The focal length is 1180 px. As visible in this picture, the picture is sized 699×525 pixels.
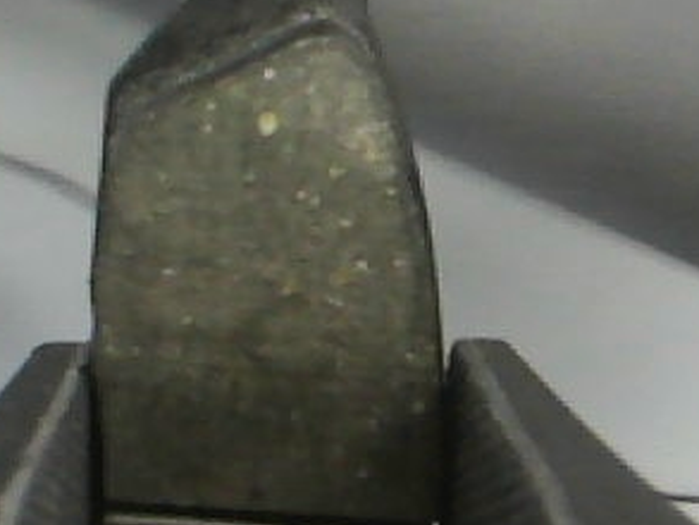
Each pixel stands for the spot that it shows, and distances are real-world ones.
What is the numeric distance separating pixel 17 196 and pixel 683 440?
0.698 meters

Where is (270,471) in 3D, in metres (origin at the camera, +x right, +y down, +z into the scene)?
(-0.008, 0.020, 0.119)

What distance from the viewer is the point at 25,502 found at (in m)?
0.087

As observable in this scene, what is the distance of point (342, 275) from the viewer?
0.116 meters

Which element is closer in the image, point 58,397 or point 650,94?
point 58,397

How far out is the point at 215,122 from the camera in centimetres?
11.6

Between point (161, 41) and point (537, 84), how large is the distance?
0.917ft

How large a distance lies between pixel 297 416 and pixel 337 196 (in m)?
0.022

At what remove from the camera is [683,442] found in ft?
3.282

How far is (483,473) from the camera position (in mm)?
105

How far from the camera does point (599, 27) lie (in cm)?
38.2

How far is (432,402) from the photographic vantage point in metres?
0.118

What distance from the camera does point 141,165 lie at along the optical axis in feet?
0.382

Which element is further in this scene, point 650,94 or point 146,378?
point 650,94

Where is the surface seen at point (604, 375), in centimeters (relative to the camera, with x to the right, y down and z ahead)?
(20.6, 9.0, 99.3)

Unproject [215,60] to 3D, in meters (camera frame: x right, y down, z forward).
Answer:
(-0.013, -0.020, 0.116)

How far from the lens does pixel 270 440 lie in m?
0.118

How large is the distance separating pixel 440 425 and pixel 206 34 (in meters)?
0.045

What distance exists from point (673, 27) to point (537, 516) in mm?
321

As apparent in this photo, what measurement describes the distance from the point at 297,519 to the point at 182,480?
12mm
